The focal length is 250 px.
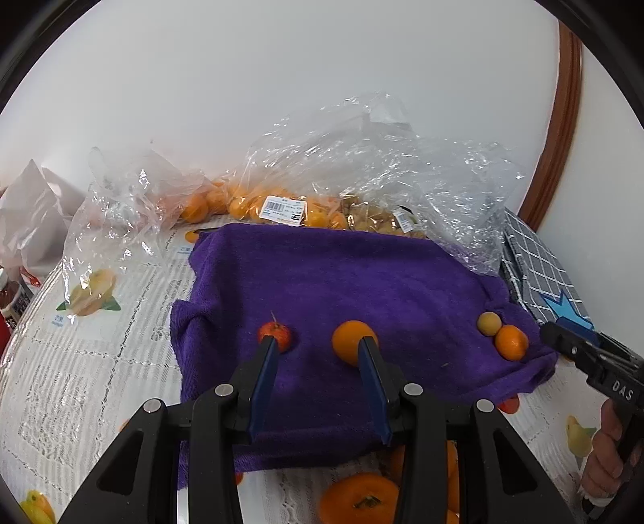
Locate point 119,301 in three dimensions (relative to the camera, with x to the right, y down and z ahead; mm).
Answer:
(-186, 20, 175)

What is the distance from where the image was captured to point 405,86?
1.003 feet

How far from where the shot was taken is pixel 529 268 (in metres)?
0.31

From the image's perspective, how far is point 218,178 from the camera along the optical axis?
0.34 meters

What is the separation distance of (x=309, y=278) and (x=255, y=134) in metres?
0.26

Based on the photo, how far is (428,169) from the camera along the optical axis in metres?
0.31

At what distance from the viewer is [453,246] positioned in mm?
295

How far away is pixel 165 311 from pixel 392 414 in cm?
19.3

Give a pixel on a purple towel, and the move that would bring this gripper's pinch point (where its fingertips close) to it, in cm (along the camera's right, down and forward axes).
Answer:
(362, 274), offset (4.8, -4.0, 13.6)

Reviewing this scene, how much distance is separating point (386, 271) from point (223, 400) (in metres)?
0.24

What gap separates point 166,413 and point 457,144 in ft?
1.18

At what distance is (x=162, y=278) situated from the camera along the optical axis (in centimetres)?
21.2

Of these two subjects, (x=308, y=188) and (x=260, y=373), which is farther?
(x=308, y=188)

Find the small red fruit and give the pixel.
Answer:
[275, 333]

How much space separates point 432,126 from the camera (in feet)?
1.18

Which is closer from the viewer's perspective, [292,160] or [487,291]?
[487,291]

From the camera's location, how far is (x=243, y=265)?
230 mm

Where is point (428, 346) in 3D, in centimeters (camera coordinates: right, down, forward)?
(9.6, 5.9, 19.7)

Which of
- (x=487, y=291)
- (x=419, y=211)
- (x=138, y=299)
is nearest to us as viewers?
(x=138, y=299)
